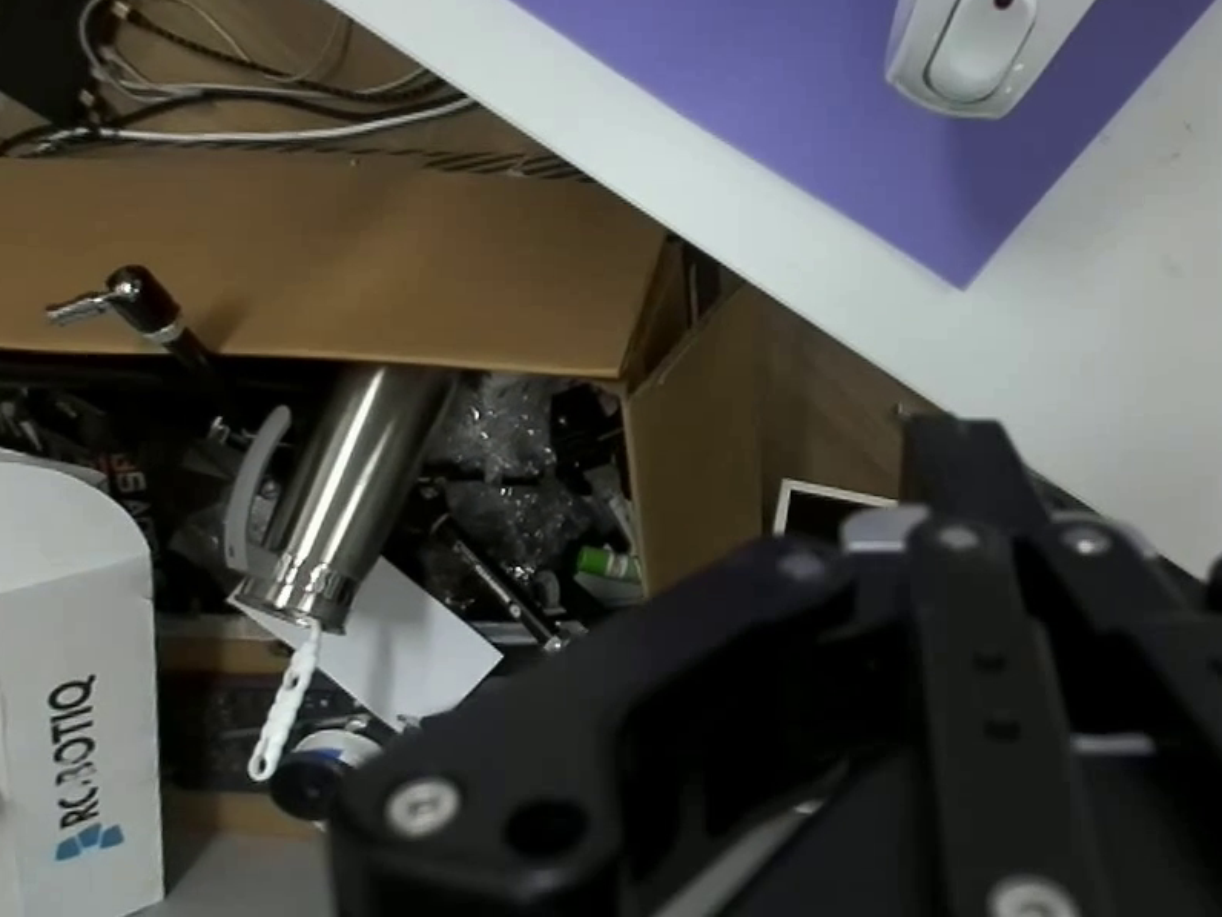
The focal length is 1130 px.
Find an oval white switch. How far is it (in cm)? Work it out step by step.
Position in the image: (981, 40)
Edges: (949, 18), (1018, 53)
Apparent span = √((1018 - 949)² + (53 - 18)²) = 77 px
True span ≈ 1.6 cm
Distance from the camera = focal length · true span / apparent span = 1130 · 1.6 / 77 = 23.5 cm
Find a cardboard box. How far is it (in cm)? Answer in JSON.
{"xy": [384, 257], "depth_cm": 90.2}
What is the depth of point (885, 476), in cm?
132.9
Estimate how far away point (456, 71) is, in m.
0.437
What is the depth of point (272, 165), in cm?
103.8
